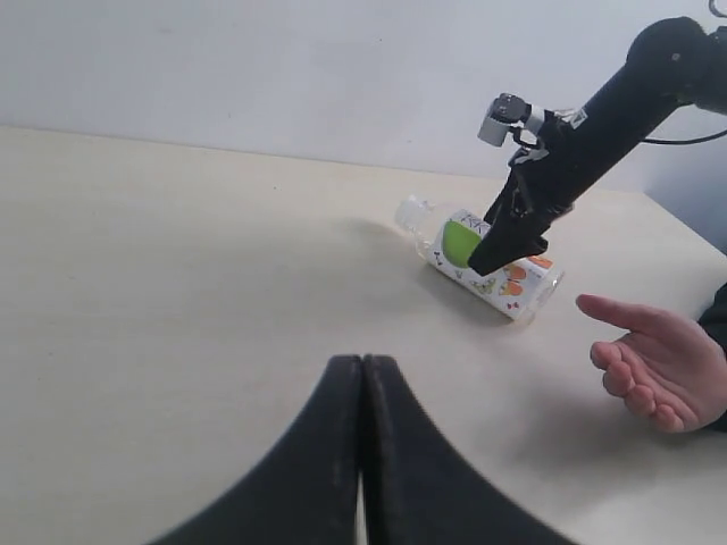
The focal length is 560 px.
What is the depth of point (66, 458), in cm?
31.6
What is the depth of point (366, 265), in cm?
56.4
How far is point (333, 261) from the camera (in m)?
0.549
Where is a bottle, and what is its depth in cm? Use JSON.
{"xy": [448, 232], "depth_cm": 57.1}
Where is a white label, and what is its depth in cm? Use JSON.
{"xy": [511, 286], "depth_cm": 54.7}
